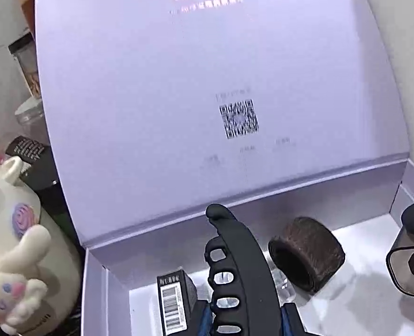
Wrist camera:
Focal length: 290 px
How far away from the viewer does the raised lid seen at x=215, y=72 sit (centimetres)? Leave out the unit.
16.0
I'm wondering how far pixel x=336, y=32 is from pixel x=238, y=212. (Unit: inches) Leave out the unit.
5.3
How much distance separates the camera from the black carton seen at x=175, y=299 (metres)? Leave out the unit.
0.154
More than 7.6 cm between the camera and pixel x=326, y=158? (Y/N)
Y
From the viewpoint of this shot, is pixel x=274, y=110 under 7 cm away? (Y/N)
N
